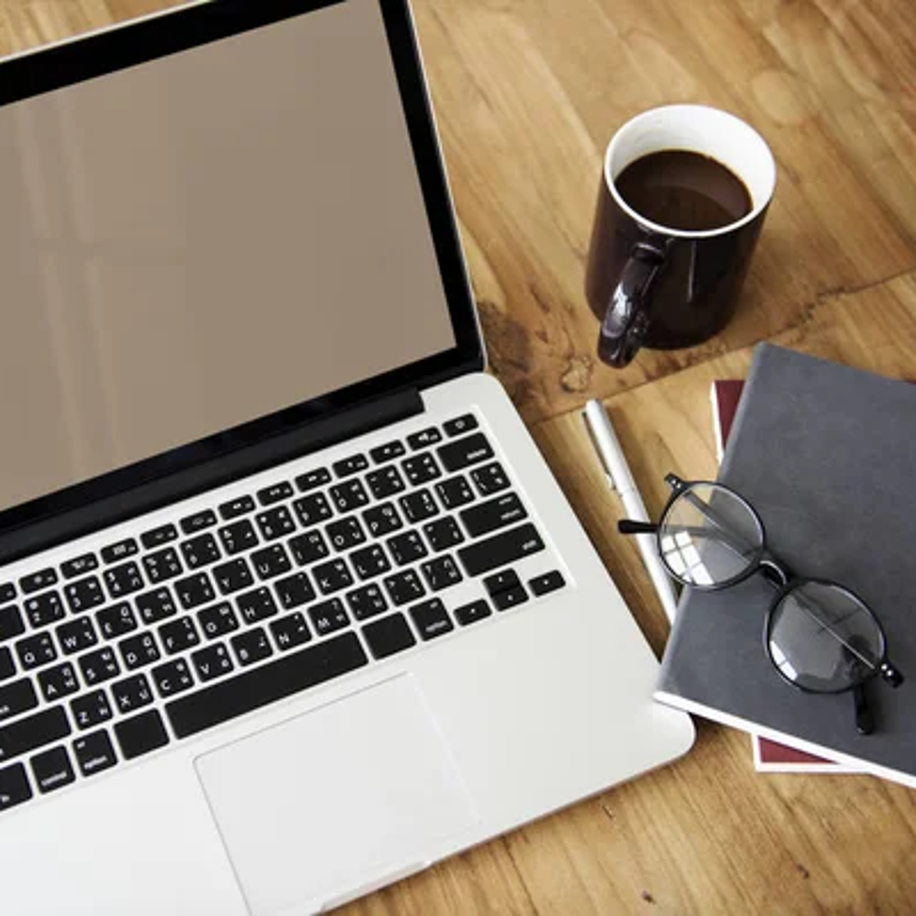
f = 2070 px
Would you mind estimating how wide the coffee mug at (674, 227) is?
Around 0.077 meters across.
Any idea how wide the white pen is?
Something like 0.009 meters.
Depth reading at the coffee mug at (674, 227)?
Maybe 0.980 meters.
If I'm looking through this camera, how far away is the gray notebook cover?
Somewhere near 0.936 meters.
